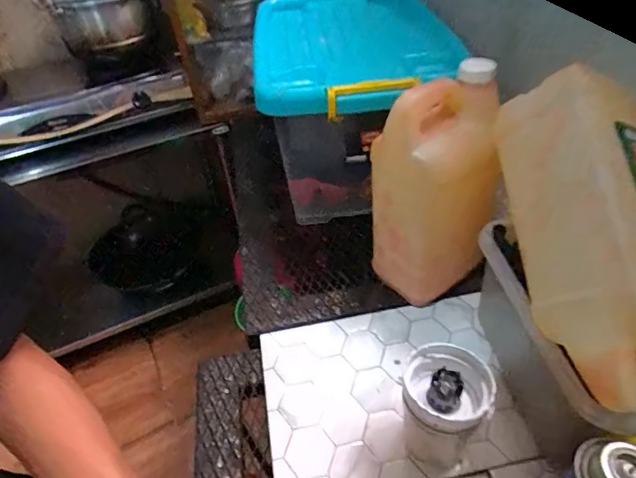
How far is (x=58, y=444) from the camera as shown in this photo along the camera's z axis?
1.091 feet

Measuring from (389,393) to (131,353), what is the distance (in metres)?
1.25

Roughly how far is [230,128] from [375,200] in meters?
0.71

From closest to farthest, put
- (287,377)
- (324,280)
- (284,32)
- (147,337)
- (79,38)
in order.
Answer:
(287,377) → (324,280) → (284,32) → (79,38) → (147,337)

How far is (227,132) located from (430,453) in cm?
94.0

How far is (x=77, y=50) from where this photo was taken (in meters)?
1.12

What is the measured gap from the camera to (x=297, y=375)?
63.3cm

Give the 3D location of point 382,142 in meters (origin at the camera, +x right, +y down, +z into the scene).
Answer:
(0.089, -0.134, 0.608)

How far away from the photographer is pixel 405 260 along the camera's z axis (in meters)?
0.66

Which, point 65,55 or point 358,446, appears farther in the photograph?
point 65,55

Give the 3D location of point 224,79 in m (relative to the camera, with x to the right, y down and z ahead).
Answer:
(-0.248, -0.423, 1.168)

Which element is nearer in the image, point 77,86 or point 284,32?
point 284,32

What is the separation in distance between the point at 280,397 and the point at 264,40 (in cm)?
61.2

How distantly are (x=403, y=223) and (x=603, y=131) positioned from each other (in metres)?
0.27

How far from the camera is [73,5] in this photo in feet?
3.44

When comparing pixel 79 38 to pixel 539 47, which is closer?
pixel 539 47

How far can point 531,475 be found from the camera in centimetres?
51.1

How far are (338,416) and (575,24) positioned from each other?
542mm

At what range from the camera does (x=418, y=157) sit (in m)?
0.58

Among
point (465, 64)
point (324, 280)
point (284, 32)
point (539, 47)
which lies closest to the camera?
point (539, 47)

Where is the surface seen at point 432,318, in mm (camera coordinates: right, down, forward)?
(173, 121, 669)

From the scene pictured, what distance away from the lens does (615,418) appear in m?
0.38

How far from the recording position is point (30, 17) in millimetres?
1138
